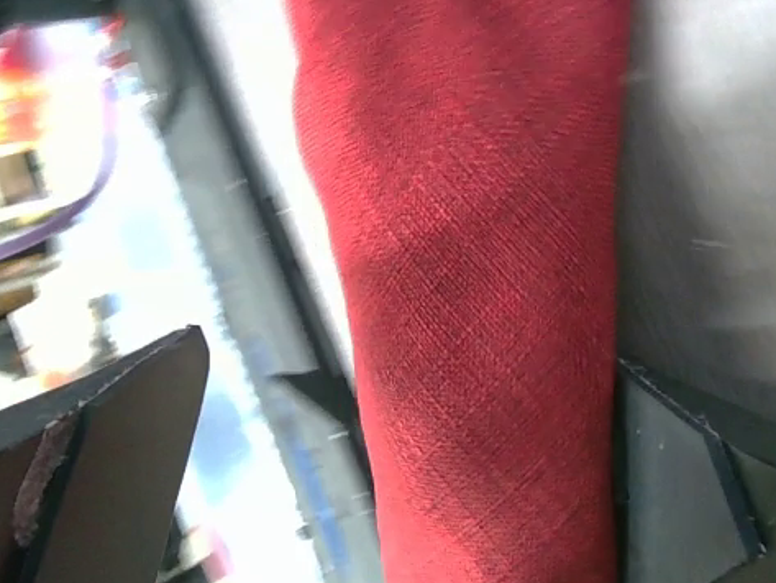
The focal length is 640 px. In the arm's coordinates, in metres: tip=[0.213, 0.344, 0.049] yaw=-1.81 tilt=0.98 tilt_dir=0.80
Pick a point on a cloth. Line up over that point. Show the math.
Cloth: pixel (465, 50)
Going straight down, the gripper lands at: (503, 301)
Offset right in the picture ≈ 0.017 m, ignoring height (the point only appears left of the landing spot because of the viewpoint)
Offset up in the picture ≈ 0.067 m
Picture right, in the arm's axes = (cos(yaw), sin(yaw)) = (cos(-1.81), sin(-1.81)) = (-0.237, -0.972)
Picture up, in the arm's axes = (-sin(yaw), cos(yaw)) = (0.972, -0.237)
Move = offset right * picture right + offset up * picture up = 0.017 * (-0.237, -0.972) + 0.067 * (0.972, -0.237) = (0.061, -0.032) m
Goal = tip + move = (0.213, 0.344) + (0.061, -0.032) = (0.274, 0.312) m
Length of the move = sqrt(0.061^2 + (-0.032)^2) = 0.069 m
Lined up before moving (within 0.02 m)? 0.069 >= 0.02, so no
